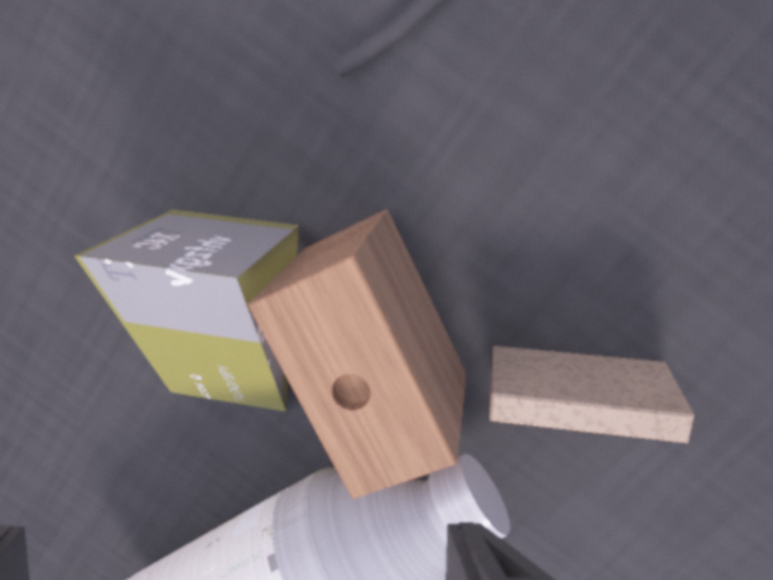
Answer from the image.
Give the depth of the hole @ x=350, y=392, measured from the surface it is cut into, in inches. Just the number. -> 0.2
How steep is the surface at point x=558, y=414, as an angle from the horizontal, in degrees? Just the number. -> 0
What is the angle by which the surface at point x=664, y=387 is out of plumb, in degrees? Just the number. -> 0
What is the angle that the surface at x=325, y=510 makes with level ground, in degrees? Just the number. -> 68
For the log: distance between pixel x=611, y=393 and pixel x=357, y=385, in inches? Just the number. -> 3.2
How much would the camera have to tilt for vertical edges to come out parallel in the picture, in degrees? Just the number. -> 72
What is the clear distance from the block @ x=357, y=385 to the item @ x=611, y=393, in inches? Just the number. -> 0.4
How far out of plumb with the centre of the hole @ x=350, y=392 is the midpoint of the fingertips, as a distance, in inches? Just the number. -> 0.6
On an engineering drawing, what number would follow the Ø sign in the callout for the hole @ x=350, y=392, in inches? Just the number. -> 0.5
